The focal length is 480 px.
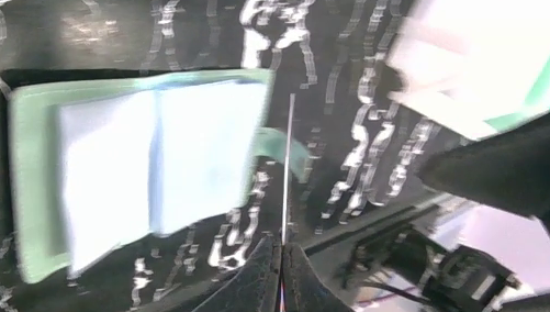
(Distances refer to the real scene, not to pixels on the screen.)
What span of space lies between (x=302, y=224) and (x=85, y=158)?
233mm

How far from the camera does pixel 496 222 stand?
801 millimetres

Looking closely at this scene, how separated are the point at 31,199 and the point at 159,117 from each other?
76 mm

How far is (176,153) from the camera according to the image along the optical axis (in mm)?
277

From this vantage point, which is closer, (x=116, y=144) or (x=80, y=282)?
(x=116, y=144)

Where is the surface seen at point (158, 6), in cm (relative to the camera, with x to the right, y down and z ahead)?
(-5.7, -7.4, 24.1)

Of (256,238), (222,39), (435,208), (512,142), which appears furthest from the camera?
(435,208)

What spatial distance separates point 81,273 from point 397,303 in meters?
0.580

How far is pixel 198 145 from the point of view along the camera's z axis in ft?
0.940

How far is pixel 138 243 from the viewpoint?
30.2 cm

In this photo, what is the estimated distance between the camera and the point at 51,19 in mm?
208

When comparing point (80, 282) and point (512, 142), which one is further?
point (80, 282)

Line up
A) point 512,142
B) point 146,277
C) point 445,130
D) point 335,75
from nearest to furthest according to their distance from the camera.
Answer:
point 512,142 → point 146,277 → point 335,75 → point 445,130

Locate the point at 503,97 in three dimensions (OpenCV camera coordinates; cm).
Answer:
(23.5, -6.0, 48.4)

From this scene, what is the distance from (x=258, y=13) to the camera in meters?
0.286

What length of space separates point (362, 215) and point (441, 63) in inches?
7.32

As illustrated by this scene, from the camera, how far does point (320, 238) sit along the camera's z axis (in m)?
0.471

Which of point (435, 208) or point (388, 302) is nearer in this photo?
point (435, 208)

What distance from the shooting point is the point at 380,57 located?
39.8cm

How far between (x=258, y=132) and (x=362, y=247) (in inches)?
10.75

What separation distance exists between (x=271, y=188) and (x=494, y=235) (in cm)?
58.9

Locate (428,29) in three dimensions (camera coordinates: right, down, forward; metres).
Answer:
(0.133, -0.109, 0.415)

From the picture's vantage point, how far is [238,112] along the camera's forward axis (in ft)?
0.983
